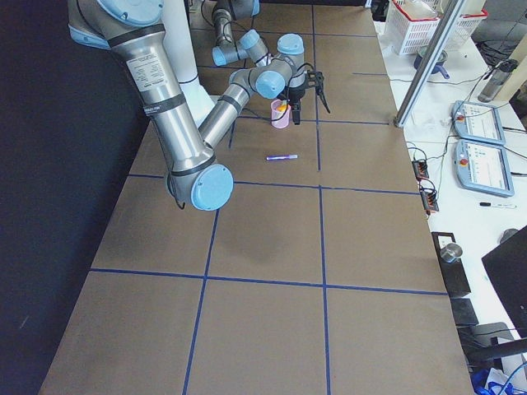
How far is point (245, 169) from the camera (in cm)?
129.2
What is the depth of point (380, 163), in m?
1.31
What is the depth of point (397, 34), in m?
1.95
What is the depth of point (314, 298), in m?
0.98
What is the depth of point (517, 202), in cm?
131.9
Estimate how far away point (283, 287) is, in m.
1.00
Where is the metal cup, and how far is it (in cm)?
(451, 252), 108.9 cm
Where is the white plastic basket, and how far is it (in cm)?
(411, 25), 180.5 cm
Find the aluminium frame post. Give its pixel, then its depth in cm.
(422, 81), 123.2 cm
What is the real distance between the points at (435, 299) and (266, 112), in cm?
105.2
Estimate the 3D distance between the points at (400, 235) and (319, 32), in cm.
145.7
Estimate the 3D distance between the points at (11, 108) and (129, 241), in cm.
53.8
